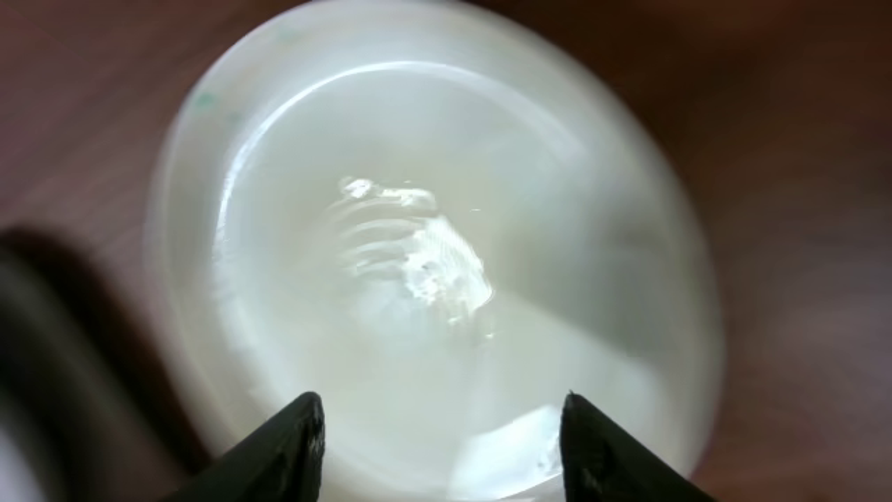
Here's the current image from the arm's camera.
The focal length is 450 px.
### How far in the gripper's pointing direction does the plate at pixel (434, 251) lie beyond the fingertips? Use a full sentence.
Along the gripper's pointing direction, the plate at pixel (434, 251) lies ahead of the fingertips by 0.07m.

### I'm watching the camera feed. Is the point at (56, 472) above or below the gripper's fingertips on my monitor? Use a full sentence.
The point at (56, 472) appears below the gripper's fingertips in the camera image.

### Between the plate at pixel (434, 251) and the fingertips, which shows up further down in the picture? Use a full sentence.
In the picture, the fingertips appear further down.

